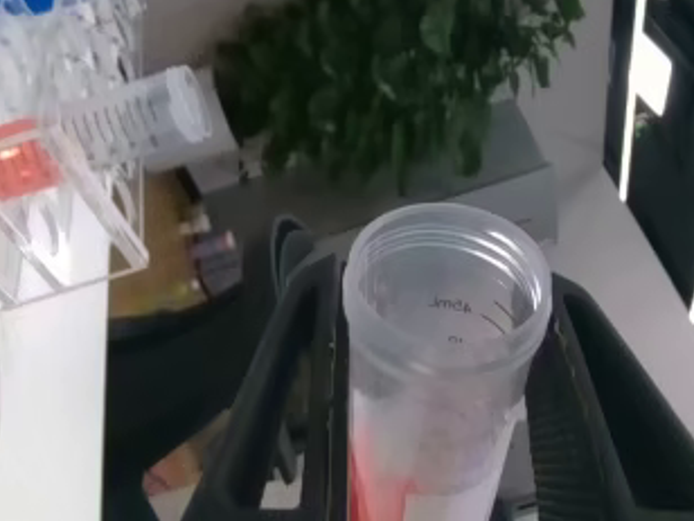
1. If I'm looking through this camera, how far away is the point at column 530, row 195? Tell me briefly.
Estimated at 3.36 m.
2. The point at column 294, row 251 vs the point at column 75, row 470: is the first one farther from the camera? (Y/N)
Y
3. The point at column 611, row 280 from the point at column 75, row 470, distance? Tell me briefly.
I get 3.93 m.
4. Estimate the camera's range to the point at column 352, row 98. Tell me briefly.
Roughly 2.85 m from the viewpoint.
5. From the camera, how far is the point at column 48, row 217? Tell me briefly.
0.40 m.
